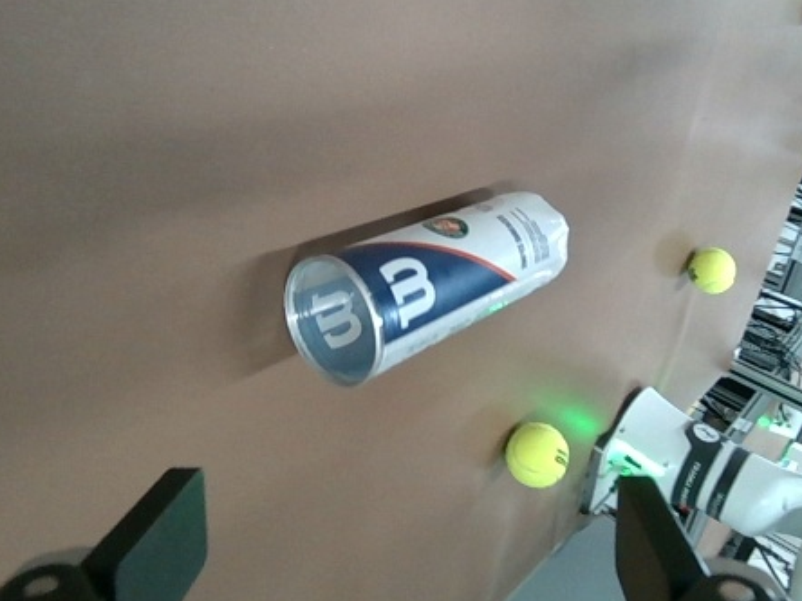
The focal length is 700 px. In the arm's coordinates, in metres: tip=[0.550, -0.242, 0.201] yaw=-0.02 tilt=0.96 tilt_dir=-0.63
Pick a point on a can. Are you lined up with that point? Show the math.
Can: at (423, 286)
Spot straight below the gripper: (33, 228)
Offset right in the image ≈ 0.159 m
Offset up in the image ≈ -0.092 m
Image right, in the arm's axes = (cos(yaw), sin(yaw)) = (cos(-0.02), sin(-0.02)) = (1.000, -0.020)
Image up, in the arm's axes = (-sin(yaw), cos(yaw)) = (0.020, 1.000)
Move = offset right * image right + offset up * image up = 0.159 * (1.000, -0.020) + (-0.092) * (0.020, 1.000) = (0.157, -0.095) m
Goal = tip + move = (0.550, -0.242) + (0.157, -0.095) = (0.707, -0.337) m
Distance to move = sqrt(0.157^2 + (-0.095)^2) = 0.184 m
Lined up (within 0.02 m)? 0.184 >= 0.02, so no
